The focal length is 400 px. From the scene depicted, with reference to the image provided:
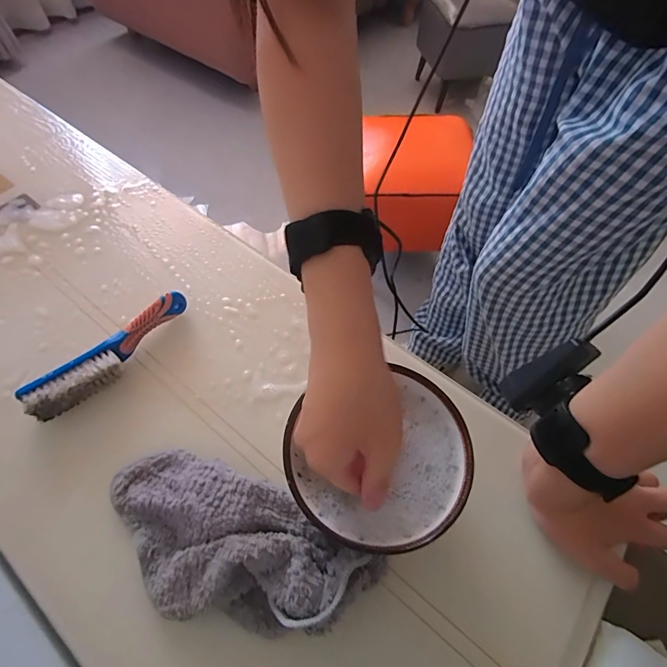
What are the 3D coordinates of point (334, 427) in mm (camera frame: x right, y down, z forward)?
(1, 54, 230)

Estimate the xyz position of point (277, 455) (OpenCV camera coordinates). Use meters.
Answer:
(-0.048, 0.103, 0.340)

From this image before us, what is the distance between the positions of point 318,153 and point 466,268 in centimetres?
48.1

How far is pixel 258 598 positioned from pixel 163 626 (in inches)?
3.51

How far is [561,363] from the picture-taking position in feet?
0.950

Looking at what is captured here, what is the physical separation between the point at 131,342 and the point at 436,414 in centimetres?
28.4

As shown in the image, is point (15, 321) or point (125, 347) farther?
point (15, 321)

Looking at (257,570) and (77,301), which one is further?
(77,301)

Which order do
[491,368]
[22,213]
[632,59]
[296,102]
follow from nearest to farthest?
[296,102]
[632,59]
[22,213]
[491,368]

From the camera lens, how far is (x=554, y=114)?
42.0cm

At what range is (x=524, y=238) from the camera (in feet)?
1.459

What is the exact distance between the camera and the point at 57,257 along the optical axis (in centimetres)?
45.6

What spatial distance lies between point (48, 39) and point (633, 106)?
235.0 cm

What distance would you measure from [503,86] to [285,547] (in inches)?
20.57

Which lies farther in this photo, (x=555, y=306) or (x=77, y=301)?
(x=555, y=306)

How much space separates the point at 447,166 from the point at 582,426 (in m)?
0.836

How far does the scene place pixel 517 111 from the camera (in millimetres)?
451

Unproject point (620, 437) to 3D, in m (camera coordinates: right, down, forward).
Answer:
(0.161, 0.058, 0.224)

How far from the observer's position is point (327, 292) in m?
0.229

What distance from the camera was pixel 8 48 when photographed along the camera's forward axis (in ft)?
5.249

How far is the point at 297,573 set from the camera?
257mm

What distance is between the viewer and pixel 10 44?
63.37 inches

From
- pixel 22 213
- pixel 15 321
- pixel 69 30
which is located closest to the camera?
pixel 15 321
